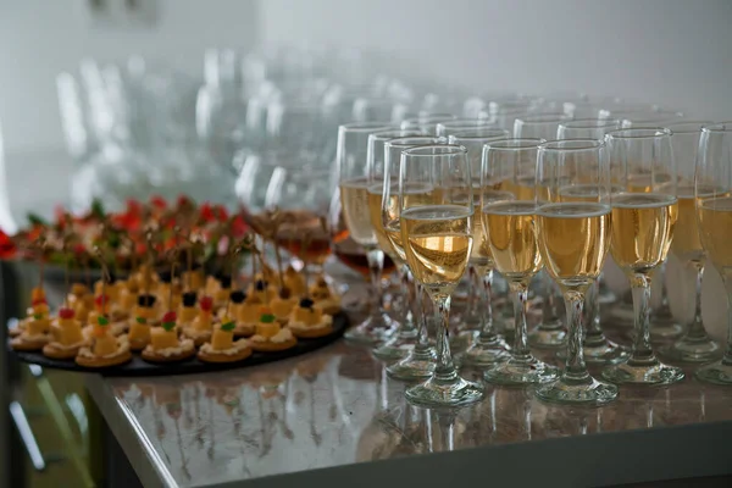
the sparkling white wine in glass at pixel (437, 244), width
Reply in plain English.
I'd put it at 5 centimetres.

the champagne flute at pixel (575, 251), width
Reply in plain English.
I'd put it at 5 centimetres.

The wine glass base at pixel (643, 373) or the champagne flute at pixel (575, 251): which one's larger? Reply in plain English.
bigger is the champagne flute

Work out how long the wine glass stem at pixel (443, 342) is. Reply in plain English.
Maybe 7 centimetres.

